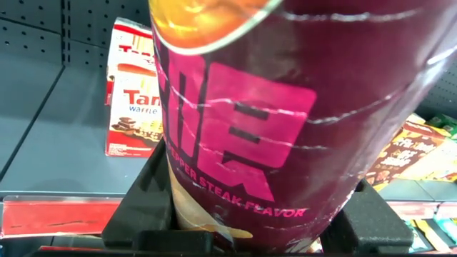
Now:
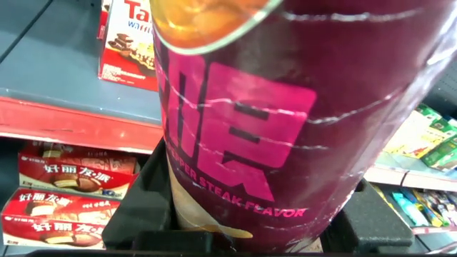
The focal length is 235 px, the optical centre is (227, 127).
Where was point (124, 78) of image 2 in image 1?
[130, 152]
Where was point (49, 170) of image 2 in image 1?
hidden
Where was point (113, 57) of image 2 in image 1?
[118, 137]
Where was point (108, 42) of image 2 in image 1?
[111, 126]
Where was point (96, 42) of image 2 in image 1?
[104, 109]
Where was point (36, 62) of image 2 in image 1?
[47, 149]
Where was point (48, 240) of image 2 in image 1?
out of view
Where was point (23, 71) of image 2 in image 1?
[35, 164]
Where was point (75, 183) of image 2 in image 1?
hidden
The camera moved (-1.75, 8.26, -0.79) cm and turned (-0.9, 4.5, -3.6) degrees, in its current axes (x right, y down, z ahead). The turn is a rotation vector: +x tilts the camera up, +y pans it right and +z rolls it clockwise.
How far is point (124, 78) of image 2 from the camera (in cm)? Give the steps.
Match in image 1: (130, 152)
Lens distortion: small
With the camera's turn undone = (130, 152) rotated by (0.9, -4.5, 3.6) degrees = (106, 142)
Shift in y = 142 - 78 = 64 px
Pixels from centre = 142 - 127 = 15 px
Depth = (focal length × move down - pixels from centre × move ahead) / shift = (235 × 8.26 - 15 × (-0.79)) / 64 = (1941.1 - (-11.85)) / 64 = 1952.95 / 64 = 30.5 cm
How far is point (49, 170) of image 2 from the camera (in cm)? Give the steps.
Match in image 1: hidden, so can't triangulate
Estimated depth ≈ 49.2 cm
